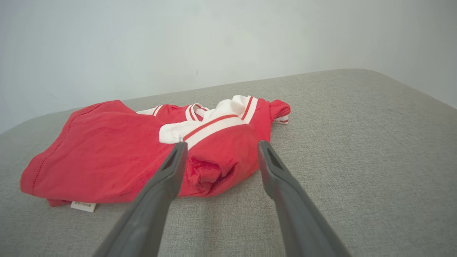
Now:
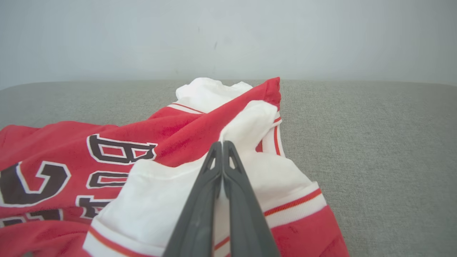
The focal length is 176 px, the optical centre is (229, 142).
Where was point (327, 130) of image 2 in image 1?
[260, 91]
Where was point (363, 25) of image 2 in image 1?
[283, 48]
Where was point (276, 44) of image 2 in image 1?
[233, 66]
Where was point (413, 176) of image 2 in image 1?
[300, 96]
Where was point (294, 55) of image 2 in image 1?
[246, 72]
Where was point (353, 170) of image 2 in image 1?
[271, 99]
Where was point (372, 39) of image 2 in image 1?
[291, 56]
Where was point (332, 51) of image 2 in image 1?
[270, 67]
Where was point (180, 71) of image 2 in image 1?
[169, 92]
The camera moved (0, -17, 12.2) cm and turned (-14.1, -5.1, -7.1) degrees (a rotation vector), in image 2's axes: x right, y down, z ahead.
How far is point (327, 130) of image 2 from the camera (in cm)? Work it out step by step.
Same point in image 1: (260, 91)
Lens distortion: small
Without the rotation = (260, 91) rotated by (14.1, 5.1, 7.1) degrees = (291, 44)
Disparity in y = 44 - 130 = -86 px
Pixels from centre = 44 - 142 = -98 px
Depth = (focal length * move down - pixels from centre * move ahead) / disparity = (176 * (-17) - (-98) * 12.2) / (-86) = (-2992 - (-1195.6)) / (-86) = -1796.4 / (-86) = 20.9 cm
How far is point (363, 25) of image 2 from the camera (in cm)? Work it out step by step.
Same point in image 1: (283, 48)
Lens distortion: too large to triangulate
Depth by eye ~ 33.0 cm
